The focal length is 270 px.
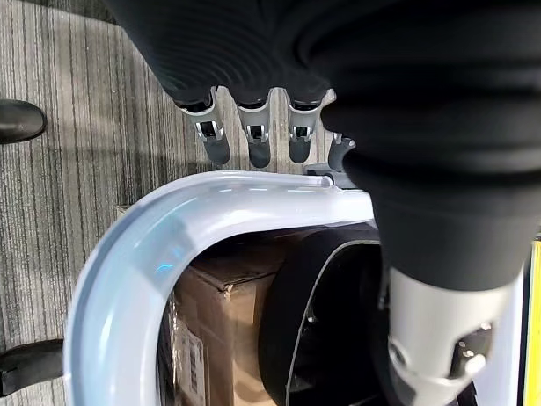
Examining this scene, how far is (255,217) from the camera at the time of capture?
0.123m

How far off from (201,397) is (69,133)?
43.1 cm

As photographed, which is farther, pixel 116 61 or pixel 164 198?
pixel 116 61

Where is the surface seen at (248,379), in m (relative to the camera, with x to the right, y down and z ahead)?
(-0.016, 0.128, 0.192)

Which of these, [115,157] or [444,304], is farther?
[115,157]

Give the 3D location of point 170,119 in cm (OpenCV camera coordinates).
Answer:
(-18.5, -15.4, 51.5)

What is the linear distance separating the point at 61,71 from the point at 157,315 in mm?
504

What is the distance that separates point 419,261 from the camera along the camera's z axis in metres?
0.059

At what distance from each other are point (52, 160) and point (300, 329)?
1.514 feet

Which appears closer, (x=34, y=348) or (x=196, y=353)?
(x=196, y=353)

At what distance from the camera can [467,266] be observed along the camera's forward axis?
0.054 m

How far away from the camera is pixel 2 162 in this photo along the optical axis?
40.0cm

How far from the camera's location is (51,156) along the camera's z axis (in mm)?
426

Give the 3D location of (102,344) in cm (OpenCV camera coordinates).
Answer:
(-5.5, 4.6, 8.7)

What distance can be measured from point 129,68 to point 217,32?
51.2cm

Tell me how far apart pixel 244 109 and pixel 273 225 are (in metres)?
0.063

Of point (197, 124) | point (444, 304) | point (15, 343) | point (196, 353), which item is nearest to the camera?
point (444, 304)

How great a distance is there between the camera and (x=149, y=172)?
0.492 meters

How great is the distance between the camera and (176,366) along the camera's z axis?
25.9 cm

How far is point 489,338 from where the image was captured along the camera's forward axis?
0.205ft

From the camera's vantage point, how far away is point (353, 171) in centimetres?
6.7

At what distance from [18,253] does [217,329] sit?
0.395 m

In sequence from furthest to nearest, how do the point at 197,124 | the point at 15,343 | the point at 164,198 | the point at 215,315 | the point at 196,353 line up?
the point at 15,343 > the point at 196,353 > the point at 215,315 > the point at 197,124 > the point at 164,198
